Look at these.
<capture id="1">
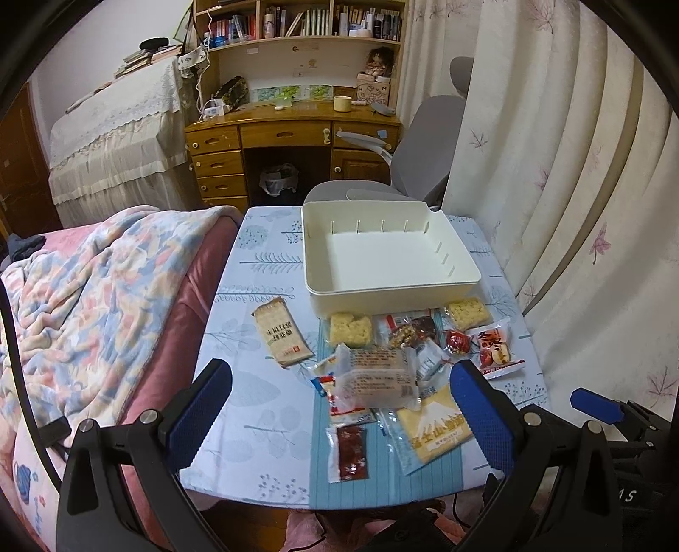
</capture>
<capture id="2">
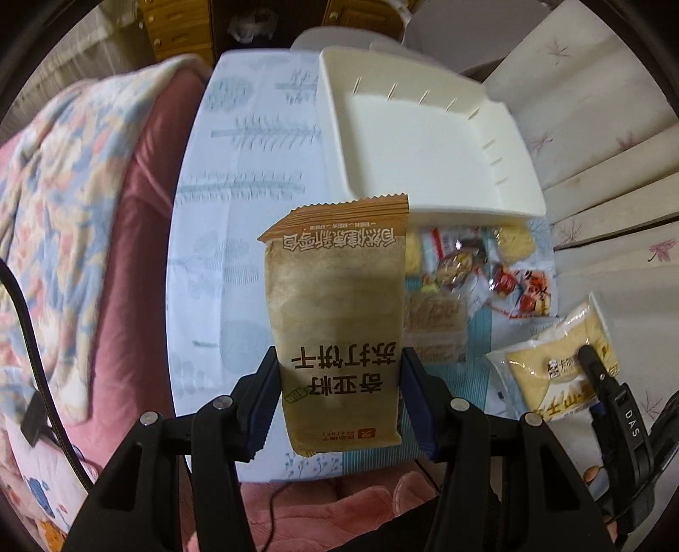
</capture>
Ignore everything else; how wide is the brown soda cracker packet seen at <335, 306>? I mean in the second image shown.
Roughly 5.3 cm.
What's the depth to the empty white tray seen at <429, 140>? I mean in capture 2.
Roughly 33.9 cm.
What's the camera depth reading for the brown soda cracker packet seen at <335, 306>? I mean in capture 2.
Roughly 10.1 cm.
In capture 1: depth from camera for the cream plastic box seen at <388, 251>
Roughly 56.2 cm.
